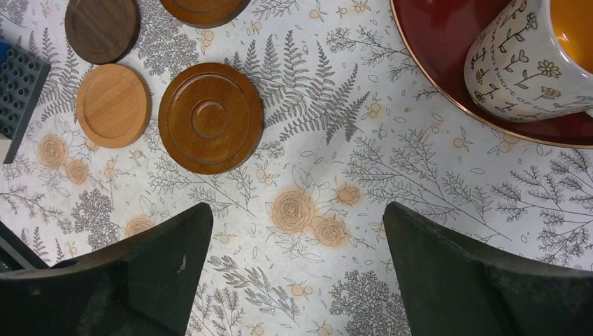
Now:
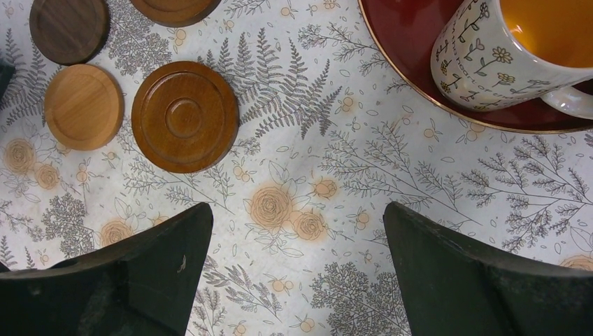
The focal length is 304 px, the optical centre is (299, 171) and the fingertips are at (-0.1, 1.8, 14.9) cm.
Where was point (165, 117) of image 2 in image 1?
[191, 118]
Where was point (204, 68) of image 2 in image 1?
[231, 70]
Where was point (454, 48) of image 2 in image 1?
[493, 58]
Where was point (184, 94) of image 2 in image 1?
[210, 96]
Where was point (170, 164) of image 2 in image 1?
[194, 164]
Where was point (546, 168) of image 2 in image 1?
[585, 184]
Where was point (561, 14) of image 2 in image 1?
out of view
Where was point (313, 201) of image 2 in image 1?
[336, 207]
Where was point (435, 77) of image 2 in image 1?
[468, 85]
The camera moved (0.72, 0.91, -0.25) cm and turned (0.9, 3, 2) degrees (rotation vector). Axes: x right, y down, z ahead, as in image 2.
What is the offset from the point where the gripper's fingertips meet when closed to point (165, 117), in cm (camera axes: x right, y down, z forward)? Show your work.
Match in image 1: (191, 118)
Lens distortion: small
With the camera's turn undone = (191, 118) rotated by (-0.9, -3, -2) degrees = (171, 126)
Disparity in y = 126 - 117 = 9 px, too small to triangulate
Estimated depth ≈ 30.0 cm
Right of the camera ≈ -13.4 cm
Down from the camera ≈ -5.3 cm
Offset = (right, down, depth) - fingertips = (-13.4, -5.3, 30.0) - (-0.1, 1.8, 14.9) = (-13.3, -7.1, 15.1) cm
Between the fingers? no
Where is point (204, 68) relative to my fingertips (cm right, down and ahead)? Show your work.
Match in image 1: (231, 70)
Lens distortion: small, but the parallax is too slight for a reliable depth
Estimated depth ≈ 29.0 cm
Right of the camera = (x - centre x) × depth / focal length = (204 - 299) × 29.0 / 304 = -9.1 cm
Down from the camera = (y - centre y) × depth / focal length = (68 - 171) × 29.0 / 304 = -9.8 cm
Offset = (right, down, depth) - fingertips = (-9.1, -9.8, 29.0) - (-0.1, 1.8, 14.9) = (-9.0, -11.6, 14.1) cm
Between the fingers? no
